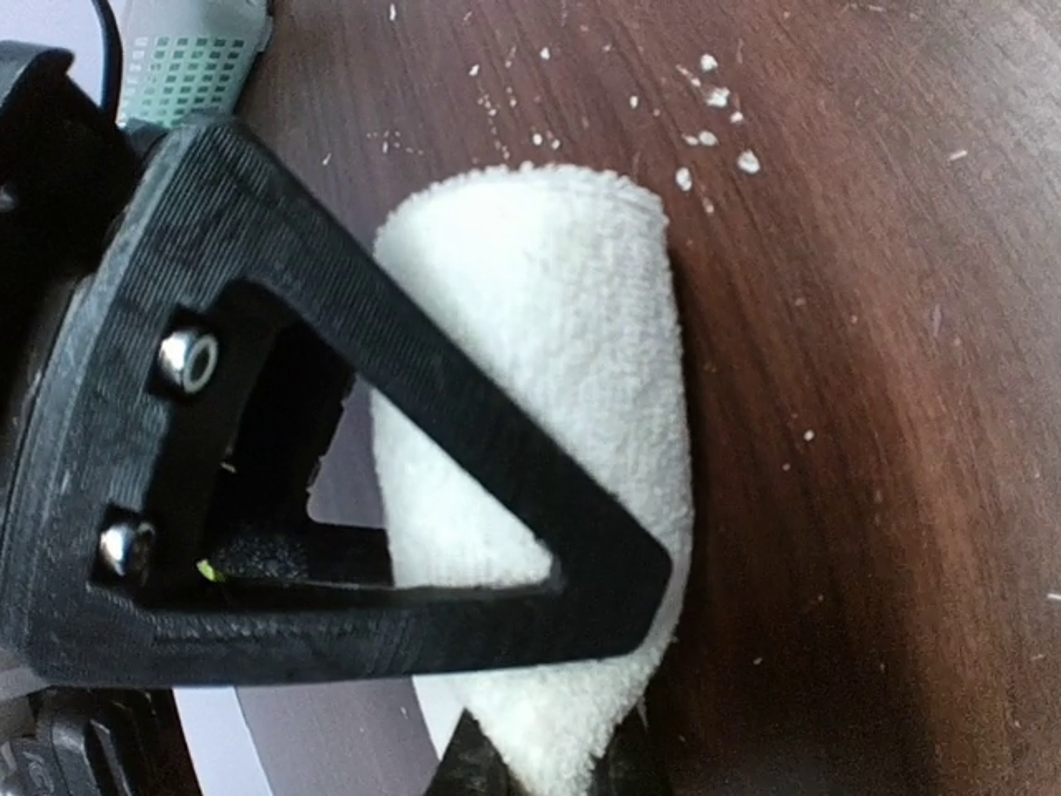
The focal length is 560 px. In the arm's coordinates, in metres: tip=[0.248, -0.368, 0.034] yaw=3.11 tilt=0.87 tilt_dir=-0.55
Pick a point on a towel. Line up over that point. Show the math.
Towel: pixel (539, 266)
Where the gripper would land: (630, 663)
Gap right in the picture: about 0.012 m (measured parallel to the ground, though from here the point appears left of the landing spot)
Gap up in the picture: about 0.073 m
Picture right, in the arm's axes = (cos(yaw), sin(yaw)) = (cos(3.11), sin(3.11)) = (-1.000, 0.032)
Picture up, in the arm's axes = (-sin(yaw), cos(yaw)) = (-0.032, -1.000)
Move = gap right * picture right + gap up * picture up = 0.012 * (-1.000, 0.032) + 0.073 * (-0.032, -1.000) = (-0.014, -0.073) m
Goal = tip + move = (0.248, -0.368) + (-0.014, -0.073) = (0.234, -0.441) m
Distance to move = sqrt((-0.014)^2 + (-0.073)^2) = 0.074 m
Lined up before the move (within 0.02 m)? 0.074 >= 0.02, so no
